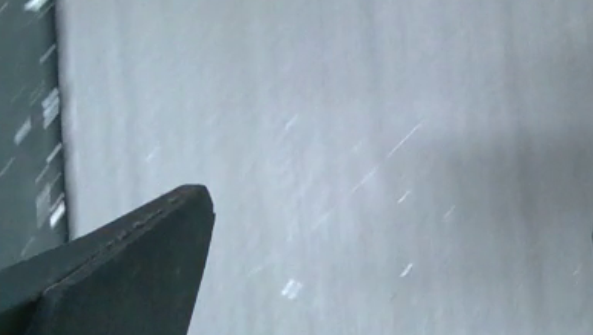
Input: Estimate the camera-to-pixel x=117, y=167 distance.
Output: Along the camera's viewing axis, pixel x=117, y=167 is 36 centimetres out.
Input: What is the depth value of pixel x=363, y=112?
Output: The camera is separated from pixel x=363, y=112 by 32 centimetres.
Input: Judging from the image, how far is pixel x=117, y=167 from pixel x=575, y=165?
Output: A straight line from pixel x=117, y=167 to pixel x=575, y=165 would be 23 centimetres long.
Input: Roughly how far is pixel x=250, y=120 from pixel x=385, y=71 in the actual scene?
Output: Measured point to point, pixel x=250, y=120 and pixel x=385, y=71 are 7 centimetres apart.
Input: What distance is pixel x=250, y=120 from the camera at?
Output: The distance between the lens and pixel x=250, y=120 is 33 centimetres.
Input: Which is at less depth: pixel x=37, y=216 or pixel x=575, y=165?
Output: For pixel x=37, y=216 versus pixel x=575, y=165, closer to the camera is pixel x=575, y=165.
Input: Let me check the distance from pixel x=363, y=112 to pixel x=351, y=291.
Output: Measured in 3D, the distance from pixel x=363, y=112 to pixel x=351, y=291 is 9 centimetres.
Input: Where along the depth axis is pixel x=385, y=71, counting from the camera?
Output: The distance from the camera to pixel x=385, y=71 is 31 centimetres.
